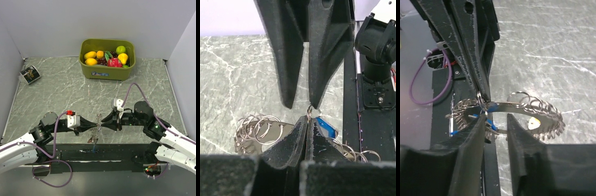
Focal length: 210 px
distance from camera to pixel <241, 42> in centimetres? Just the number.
71.3
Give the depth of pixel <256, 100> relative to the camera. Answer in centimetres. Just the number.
51.2
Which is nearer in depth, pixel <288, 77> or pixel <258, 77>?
pixel <288, 77>
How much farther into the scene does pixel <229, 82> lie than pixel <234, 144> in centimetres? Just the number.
14.3
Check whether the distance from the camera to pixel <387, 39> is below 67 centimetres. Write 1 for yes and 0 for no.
1
